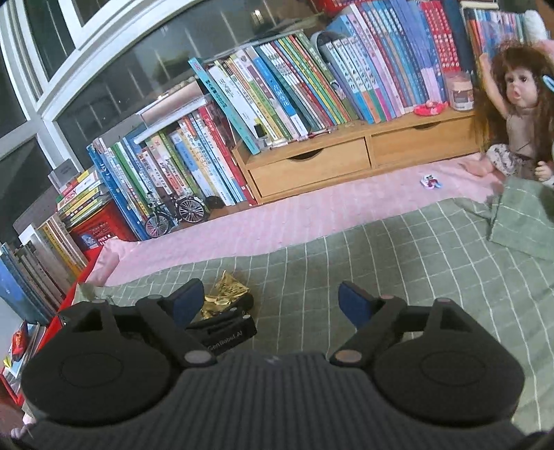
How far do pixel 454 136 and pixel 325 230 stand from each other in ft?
1.04

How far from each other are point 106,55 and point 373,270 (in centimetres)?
84.2

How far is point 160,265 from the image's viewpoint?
49.4 cm

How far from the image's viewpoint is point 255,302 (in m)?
0.32

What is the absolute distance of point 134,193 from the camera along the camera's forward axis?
0.56m

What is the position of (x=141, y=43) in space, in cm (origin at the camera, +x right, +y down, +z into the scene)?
(-40.7, -54.6, 57.7)

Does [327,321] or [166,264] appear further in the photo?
[166,264]

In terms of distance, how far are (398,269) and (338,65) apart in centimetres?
34.2

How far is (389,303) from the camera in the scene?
8.1cm

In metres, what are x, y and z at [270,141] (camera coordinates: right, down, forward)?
(-0.008, -0.161, 0.510)

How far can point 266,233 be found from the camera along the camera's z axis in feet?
1.44

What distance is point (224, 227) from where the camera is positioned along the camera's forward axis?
1.683ft

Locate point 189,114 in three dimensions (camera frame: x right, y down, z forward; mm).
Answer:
(-170, -215, 474)

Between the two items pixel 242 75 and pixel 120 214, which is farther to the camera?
pixel 120 214

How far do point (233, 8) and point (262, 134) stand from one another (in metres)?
0.41

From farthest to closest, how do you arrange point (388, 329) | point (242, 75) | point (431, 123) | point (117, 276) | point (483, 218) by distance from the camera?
point (117, 276) → point (242, 75) → point (431, 123) → point (483, 218) → point (388, 329)

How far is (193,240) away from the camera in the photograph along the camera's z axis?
520 mm

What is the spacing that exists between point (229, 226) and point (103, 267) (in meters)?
0.36

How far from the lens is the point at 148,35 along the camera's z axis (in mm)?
561

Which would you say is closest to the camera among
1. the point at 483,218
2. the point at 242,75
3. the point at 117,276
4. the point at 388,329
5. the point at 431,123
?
the point at 388,329

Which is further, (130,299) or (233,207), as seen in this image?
(233,207)

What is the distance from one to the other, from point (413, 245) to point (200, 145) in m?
0.44

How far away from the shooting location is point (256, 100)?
473mm
